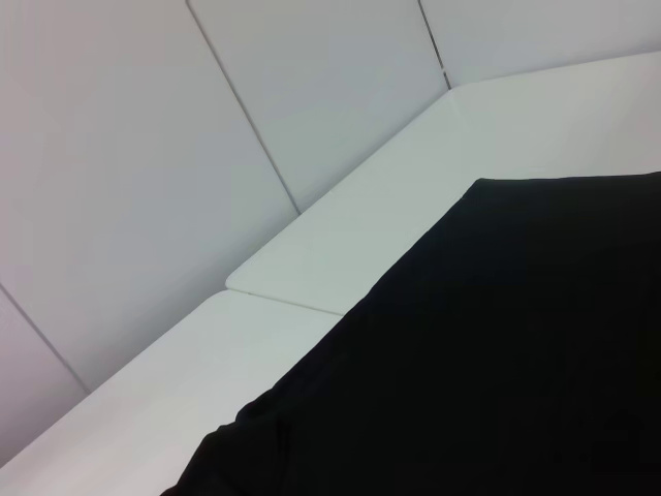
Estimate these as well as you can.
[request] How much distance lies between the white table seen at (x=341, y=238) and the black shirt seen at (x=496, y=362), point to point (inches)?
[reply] 14.0
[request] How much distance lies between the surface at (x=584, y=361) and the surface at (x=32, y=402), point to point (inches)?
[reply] 26.0
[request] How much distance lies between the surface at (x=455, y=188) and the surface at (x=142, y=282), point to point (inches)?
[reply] 17.0
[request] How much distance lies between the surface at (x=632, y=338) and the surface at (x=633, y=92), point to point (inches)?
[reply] 17.6
